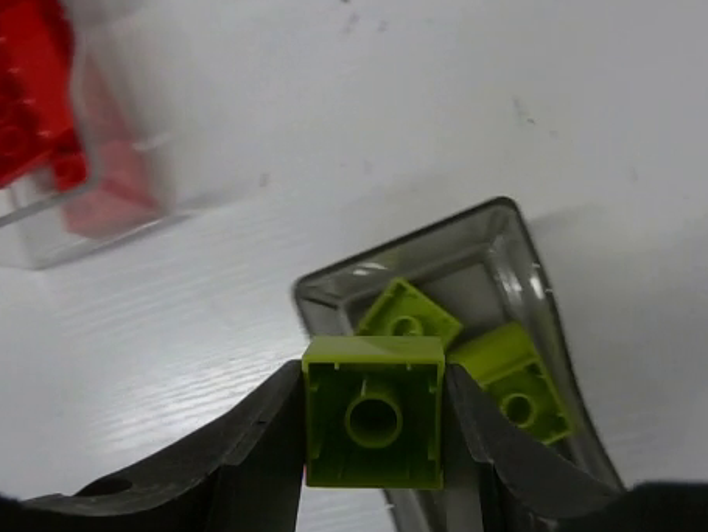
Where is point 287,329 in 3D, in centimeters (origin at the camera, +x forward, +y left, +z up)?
(26.9, 2.9, -2.8)

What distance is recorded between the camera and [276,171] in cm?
27.9

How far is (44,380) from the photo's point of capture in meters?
0.284

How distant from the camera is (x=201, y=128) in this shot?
28.7cm

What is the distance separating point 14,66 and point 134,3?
0.064 m

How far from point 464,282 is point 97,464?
182mm

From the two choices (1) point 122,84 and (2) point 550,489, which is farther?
(1) point 122,84

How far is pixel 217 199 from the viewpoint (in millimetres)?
282

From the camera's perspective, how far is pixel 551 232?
25.6 centimetres

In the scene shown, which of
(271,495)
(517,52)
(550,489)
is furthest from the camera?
(517,52)

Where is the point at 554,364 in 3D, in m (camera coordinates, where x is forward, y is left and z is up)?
(0.213, -0.072, -0.035)

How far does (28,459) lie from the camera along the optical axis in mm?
281

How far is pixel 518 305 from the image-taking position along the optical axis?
25.2 cm

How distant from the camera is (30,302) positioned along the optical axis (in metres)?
0.290

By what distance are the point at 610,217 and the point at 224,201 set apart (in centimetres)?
16.9

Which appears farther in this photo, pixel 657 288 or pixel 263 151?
pixel 263 151

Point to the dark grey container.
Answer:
(424,251)
